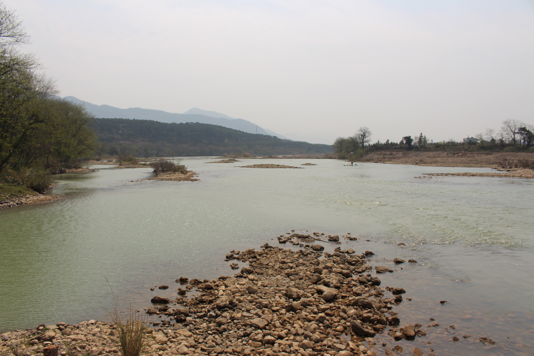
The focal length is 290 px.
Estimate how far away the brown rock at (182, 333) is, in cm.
459.4
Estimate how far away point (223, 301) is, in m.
5.602
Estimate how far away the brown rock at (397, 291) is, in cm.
621.9
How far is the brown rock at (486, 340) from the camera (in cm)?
464.1
